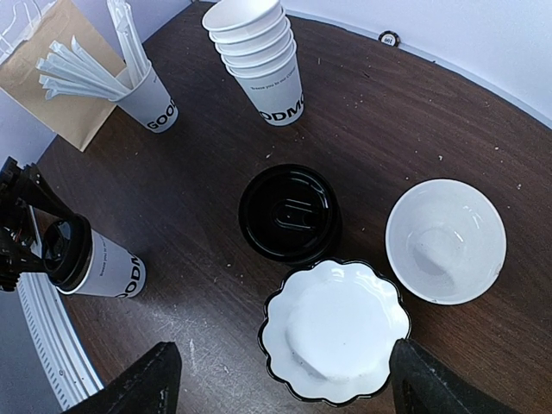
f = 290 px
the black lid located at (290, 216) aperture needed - 8.9 centimeters.
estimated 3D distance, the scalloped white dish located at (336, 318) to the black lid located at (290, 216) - 11.5 centimeters.
